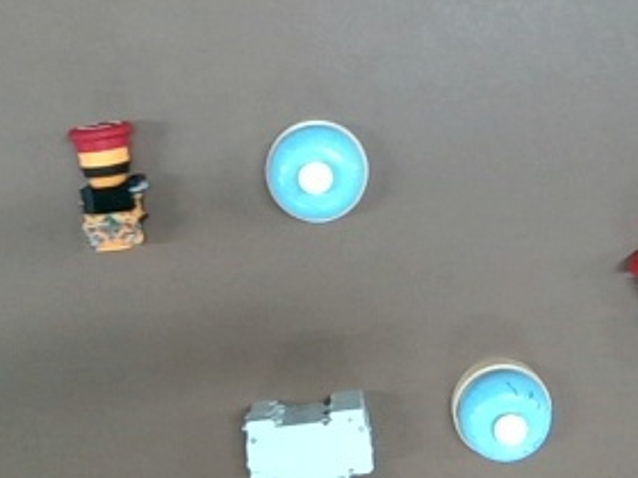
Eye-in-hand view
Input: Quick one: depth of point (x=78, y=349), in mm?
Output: ~590 millimeters
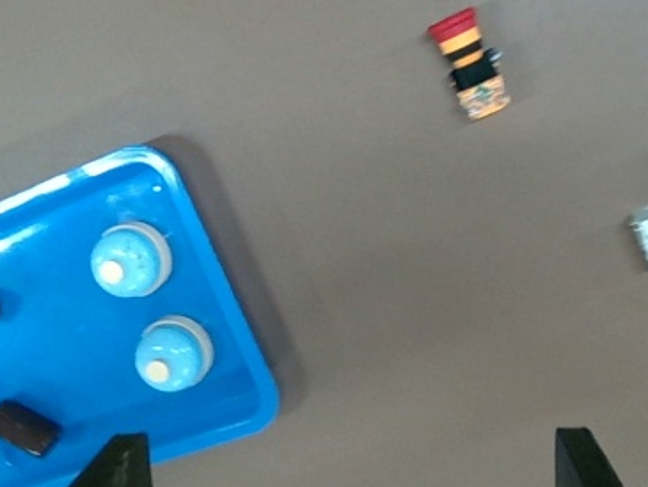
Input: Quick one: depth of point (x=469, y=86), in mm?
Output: ~486 millimeters
